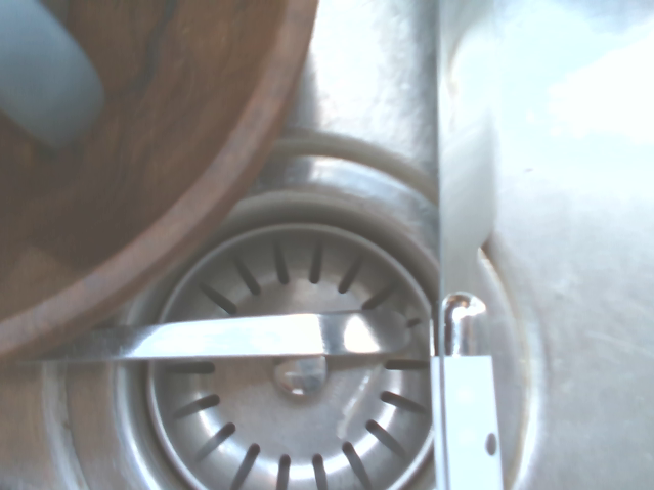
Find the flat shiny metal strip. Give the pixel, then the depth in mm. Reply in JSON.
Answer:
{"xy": [245, 337], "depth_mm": 160}

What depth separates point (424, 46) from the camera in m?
0.174

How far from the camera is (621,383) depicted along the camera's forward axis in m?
0.162

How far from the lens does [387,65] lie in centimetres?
17.3

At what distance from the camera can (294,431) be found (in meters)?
0.170

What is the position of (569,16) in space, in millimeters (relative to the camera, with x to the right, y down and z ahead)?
(69, -65, 177)

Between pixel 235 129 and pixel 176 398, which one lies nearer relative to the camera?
pixel 235 129

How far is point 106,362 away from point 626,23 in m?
0.170

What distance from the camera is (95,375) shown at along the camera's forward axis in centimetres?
15.6

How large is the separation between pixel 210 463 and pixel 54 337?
73 mm

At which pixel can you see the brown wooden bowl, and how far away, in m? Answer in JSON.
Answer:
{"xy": [195, 187], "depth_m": 0.110}

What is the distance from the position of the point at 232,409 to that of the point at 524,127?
11.2 cm

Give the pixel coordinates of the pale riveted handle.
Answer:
(467, 420)

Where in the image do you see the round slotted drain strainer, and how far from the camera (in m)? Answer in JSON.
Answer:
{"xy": [333, 407], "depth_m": 0.172}

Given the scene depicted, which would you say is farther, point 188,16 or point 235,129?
point 188,16

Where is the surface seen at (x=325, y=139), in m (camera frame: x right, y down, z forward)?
(0.000, -0.029, 0.170)

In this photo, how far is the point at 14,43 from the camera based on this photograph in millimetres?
87

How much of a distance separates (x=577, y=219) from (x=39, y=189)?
0.136m

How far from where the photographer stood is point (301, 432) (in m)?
0.170

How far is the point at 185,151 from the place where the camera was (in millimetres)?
142
